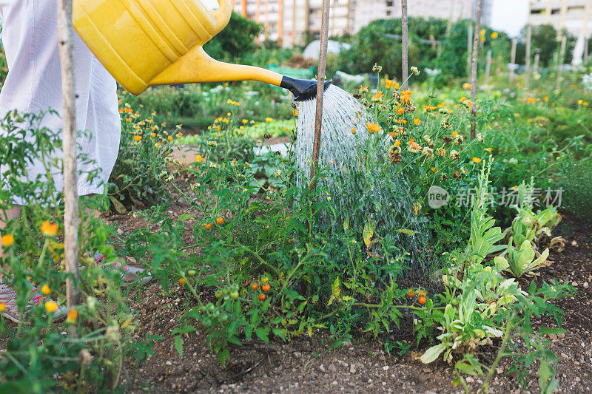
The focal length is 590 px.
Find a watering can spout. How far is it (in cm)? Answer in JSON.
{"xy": [229, 72], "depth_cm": 142.4}
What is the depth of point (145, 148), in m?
2.105
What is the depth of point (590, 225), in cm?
207.9
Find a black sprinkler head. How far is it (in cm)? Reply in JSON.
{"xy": [302, 87], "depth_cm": 143.3}
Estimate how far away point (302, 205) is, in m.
1.380
